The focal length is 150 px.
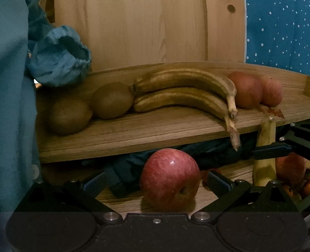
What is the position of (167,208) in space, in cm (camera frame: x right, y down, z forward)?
(1.3, 8.4, 14.3)

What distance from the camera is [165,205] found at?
140 mm

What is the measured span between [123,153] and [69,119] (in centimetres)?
8.9

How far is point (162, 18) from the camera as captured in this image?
0.710 ft

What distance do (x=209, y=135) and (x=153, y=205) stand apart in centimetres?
10.7

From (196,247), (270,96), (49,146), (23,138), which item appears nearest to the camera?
(196,247)

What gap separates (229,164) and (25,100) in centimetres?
30.0

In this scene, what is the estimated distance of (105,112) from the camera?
20.6 cm

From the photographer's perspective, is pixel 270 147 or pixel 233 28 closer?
pixel 270 147

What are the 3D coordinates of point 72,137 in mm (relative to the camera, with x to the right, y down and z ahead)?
(-113, 15, 190)

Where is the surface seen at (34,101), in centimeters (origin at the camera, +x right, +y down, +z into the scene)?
(-15.4, -3.4, 15.2)

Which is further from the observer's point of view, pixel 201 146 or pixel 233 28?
pixel 233 28

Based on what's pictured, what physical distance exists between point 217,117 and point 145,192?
0.467ft

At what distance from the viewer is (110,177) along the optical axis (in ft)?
0.56

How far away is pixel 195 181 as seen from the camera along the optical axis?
0.490 feet

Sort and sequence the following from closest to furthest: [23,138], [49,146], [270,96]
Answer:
[23,138], [49,146], [270,96]

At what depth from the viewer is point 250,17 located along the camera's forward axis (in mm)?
217

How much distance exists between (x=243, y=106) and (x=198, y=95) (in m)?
0.08

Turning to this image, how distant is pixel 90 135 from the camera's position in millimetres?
192

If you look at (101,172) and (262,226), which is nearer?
(262,226)

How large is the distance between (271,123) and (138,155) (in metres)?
0.18

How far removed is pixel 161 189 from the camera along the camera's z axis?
13.6cm

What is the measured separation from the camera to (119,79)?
22.0 centimetres
